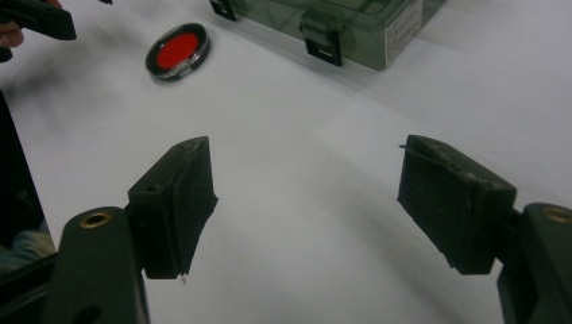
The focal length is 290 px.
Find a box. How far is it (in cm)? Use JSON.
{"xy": [362, 30], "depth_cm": 15.2}
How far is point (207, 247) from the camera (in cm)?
15.8
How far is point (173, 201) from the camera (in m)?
0.071
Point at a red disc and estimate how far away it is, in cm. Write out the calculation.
Position in the image: (177, 50)
Opposite edges: (158, 62), (196, 37)
Apparent size = √((196 − 158)² + (62 − 37)²) = 45 px
True size ≈ 3.9 cm
Depth = focal length × true size ÷ apparent size = 290 × 3.9 ÷ 45 = 25.1 cm
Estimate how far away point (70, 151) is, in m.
0.245
